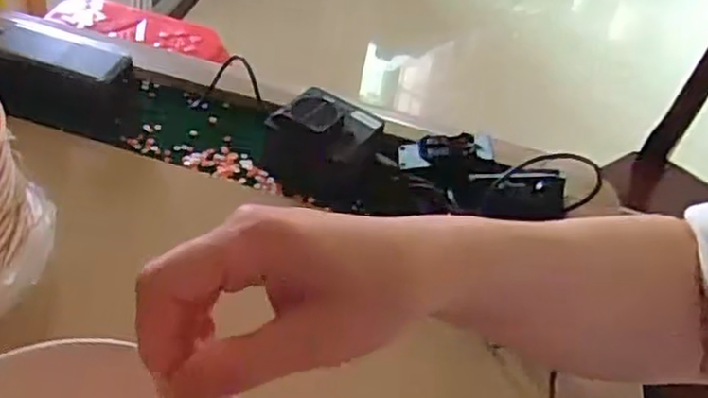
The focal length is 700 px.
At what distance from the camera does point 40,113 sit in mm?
587

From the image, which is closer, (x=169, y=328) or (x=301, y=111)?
(x=169, y=328)

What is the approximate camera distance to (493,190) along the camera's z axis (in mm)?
568

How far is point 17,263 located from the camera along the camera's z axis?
44.7cm

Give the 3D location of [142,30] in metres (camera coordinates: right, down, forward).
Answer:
(-0.318, -0.253, 1.008)

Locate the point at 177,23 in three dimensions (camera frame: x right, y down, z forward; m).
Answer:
(-0.265, -0.264, 1.010)

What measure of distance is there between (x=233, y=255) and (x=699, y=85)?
113.3 centimetres

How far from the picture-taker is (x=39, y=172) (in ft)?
1.74

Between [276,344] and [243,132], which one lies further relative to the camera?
[243,132]

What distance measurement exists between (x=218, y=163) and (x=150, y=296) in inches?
13.62

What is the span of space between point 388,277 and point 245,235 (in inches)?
2.24

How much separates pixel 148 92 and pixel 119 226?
14.6 centimetres

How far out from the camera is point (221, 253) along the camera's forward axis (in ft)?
0.81

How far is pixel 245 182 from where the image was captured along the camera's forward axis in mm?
572

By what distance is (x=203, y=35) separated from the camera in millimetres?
1012

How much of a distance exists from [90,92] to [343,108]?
0.740ft

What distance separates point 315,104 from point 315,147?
35 millimetres

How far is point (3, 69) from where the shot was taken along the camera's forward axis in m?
0.56

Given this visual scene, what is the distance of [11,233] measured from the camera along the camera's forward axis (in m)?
0.44

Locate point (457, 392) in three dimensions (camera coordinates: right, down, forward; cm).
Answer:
(5.3, 10.4, 40.8)
